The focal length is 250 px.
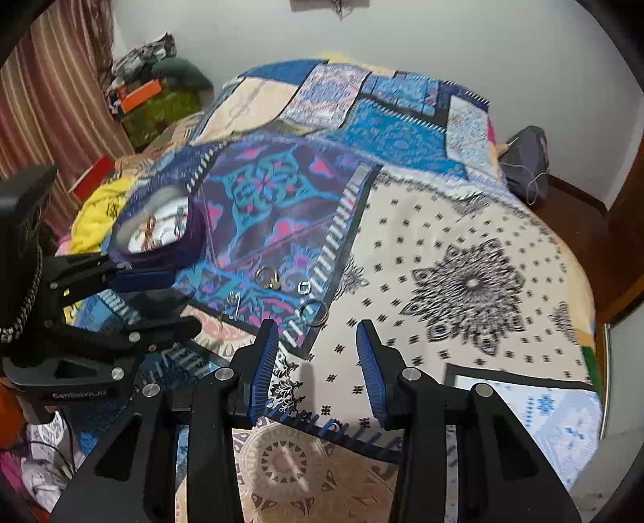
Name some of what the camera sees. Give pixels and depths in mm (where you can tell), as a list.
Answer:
- tin (161, 229): 219 mm
- dark ring (312, 311)

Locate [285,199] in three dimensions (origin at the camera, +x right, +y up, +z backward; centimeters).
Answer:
(-2.8, 6.5, -23.5)

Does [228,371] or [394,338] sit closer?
[228,371]

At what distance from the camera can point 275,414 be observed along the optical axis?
0.471 ft

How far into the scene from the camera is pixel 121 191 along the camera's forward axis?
1.522ft

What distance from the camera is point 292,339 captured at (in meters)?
0.178

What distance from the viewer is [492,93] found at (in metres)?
0.820

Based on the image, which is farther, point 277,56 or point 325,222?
point 277,56

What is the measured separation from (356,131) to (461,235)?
0.366m

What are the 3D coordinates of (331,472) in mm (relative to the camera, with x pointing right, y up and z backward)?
(10, -115, -103)

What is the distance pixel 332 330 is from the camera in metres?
0.180

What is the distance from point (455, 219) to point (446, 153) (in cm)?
31.7

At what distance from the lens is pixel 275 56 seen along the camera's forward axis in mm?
1065

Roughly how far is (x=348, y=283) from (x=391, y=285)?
0.115ft

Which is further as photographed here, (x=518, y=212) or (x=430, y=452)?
(x=518, y=212)

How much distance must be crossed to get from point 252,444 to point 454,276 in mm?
184

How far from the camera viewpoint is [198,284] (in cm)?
21.2

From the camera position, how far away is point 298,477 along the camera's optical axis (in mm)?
109
